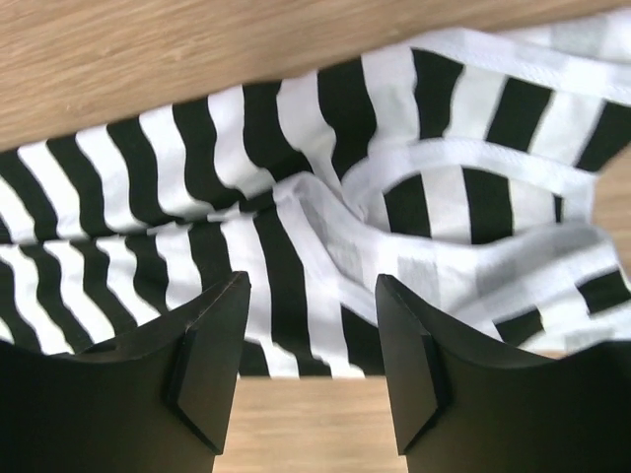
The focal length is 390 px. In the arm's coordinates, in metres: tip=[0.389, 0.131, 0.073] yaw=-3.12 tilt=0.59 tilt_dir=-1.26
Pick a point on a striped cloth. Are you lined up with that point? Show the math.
Striped cloth: at (437, 160)
Going straight down, the gripper lands at: (327, 245)
Offset right in the image ≈ 0.048 m
Offset up in the image ≈ 0.042 m
Image right, in the arm's axes = (cos(yaw), sin(yaw)) = (cos(-3.12), sin(-3.12)) = (-1.000, -0.022)
Image up, in the arm's axes = (-sin(yaw), cos(yaw)) = (0.022, -1.000)
Move = offset right × image right + offset up × image up = 0.048 × (-1.000, -0.022) + 0.042 × (0.022, -1.000) = (-0.047, -0.043) m
Goal = tip + move = (0.389, 0.131) + (-0.047, -0.043) = (0.342, 0.088) m
Length of the move = √((-0.047)² + (-0.043)²) = 0.064 m
Lined up (within 0.02 m)? 0.064 ≥ 0.02, so no
